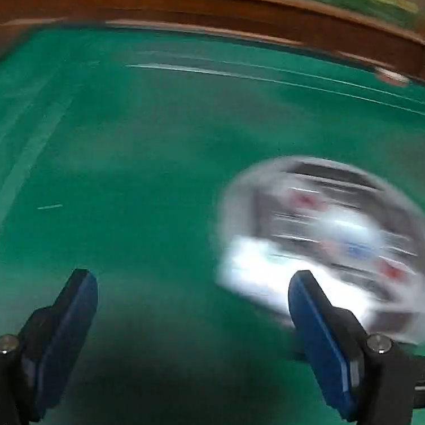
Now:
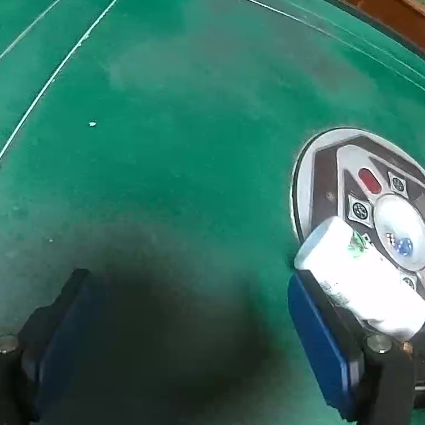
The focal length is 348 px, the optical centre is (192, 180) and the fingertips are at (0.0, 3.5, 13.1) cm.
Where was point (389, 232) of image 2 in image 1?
[335, 241]
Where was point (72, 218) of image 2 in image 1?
[46, 280]
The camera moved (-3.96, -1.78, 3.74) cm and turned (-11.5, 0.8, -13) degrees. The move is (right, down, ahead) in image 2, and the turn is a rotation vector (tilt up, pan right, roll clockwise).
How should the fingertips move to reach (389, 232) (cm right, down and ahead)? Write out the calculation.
Same point in image 1: (335, 241)
Lens distortion: too large to triangulate
Estimated depth ≈ 21.8 cm
Right of the camera ≈ 14.1 cm
Down from the camera ≈ 3.7 cm
Offset = (right, down, depth) − fingertips = (14.1, 3.7, 21.8) − (0.0, 3.5, 13.1) = (14.1, 0.2, 8.7) cm
Between the fingers? no
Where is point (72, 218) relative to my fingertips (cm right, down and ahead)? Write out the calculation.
Same point in image 1: (46, 280)
Lens distortion: too large to triangulate
Estimated depth ≈ 15.9 cm
Right of the camera ≈ -5.7 cm
Down from the camera ≈ 1.8 cm
Offset = (right, down, depth) − fingertips = (-5.7, 1.8, 15.9) − (0.0, 3.5, 13.1) = (-5.7, -1.7, 2.8) cm
Between the fingers? no
